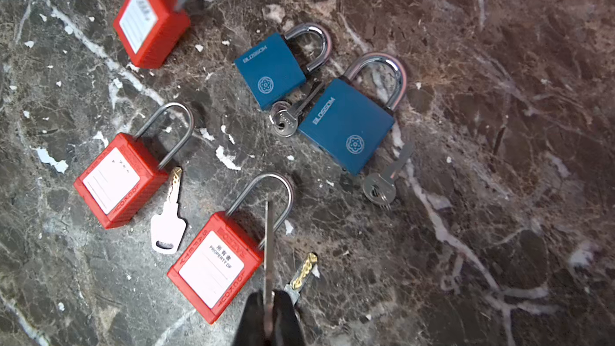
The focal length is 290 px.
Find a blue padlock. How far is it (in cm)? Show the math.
Location: (347, 124)
Opposite edges: (327, 152), (395, 58)
Apparent size = sqrt((395 - 327)^2 + (152 - 58)^2) = 116 px
True size: about 6.9 cm
Depth = focal length * true size / apparent size = 290 * 6.9 / 116 = 17.2 cm
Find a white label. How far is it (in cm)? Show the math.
Location: (112, 179)
Opposite edges: (94, 198), (128, 162)
Apparent size = sqrt((128 - 94)^2 + (198 - 162)^2) = 50 px
True size: about 3.0 cm
Depth = focal length * true size / apparent size = 290 * 3.0 / 50 = 17.4 cm
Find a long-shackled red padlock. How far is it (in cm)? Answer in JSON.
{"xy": [220, 260], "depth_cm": 17.1}
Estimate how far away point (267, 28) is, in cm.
20.9
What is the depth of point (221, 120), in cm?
20.4
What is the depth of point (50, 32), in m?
0.237
